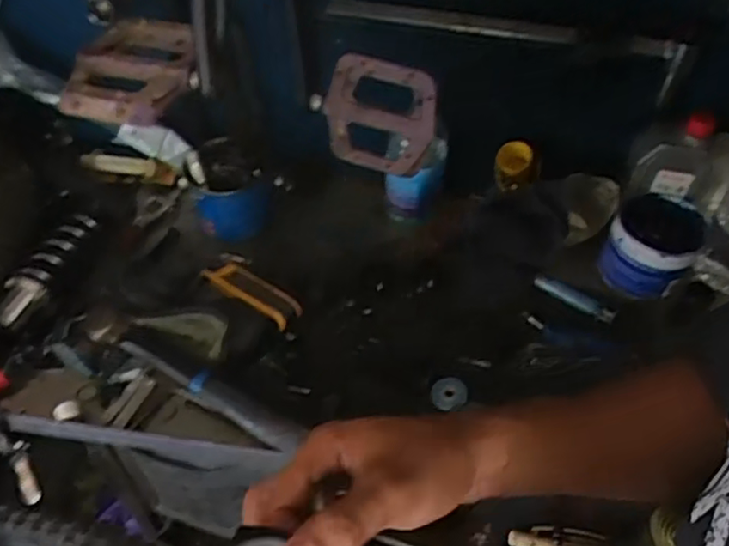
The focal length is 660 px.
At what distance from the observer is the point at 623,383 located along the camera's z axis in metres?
0.444

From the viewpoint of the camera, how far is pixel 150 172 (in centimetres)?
89.9

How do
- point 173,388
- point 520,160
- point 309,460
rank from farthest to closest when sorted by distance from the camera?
point 520,160 > point 173,388 > point 309,460

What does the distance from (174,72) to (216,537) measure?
0.628 metres

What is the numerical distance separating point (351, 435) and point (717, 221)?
62.8 centimetres

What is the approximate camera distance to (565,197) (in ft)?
2.504

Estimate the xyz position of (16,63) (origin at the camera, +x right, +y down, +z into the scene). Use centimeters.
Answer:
(-40.7, -24.6, 78.1)

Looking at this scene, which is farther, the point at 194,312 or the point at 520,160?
the point at 520,160

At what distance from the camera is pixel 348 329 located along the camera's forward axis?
73.4cm

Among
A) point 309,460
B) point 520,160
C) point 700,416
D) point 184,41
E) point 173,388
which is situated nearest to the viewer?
point 309,460

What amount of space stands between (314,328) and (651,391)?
0.389 metres

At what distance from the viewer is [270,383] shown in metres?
0.676

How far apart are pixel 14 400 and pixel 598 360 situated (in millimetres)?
617

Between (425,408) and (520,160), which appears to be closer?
(425,408)

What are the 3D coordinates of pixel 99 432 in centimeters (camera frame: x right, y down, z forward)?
(-25.8, 15.5, 64.7)

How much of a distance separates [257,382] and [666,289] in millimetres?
469

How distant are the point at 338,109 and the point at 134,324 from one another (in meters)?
0.323

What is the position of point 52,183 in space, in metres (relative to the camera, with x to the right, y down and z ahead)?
(-0.415, -0.120, 0.886)

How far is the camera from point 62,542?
802 mm

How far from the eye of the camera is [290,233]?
31.96 inches

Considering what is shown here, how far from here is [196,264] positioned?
32.70 inches

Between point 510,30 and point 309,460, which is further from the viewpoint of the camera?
point 510,30

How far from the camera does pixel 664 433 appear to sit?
425 mm
